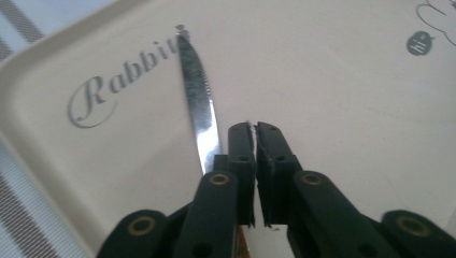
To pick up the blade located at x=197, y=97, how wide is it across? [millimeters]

15

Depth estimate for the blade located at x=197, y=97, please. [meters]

0.155

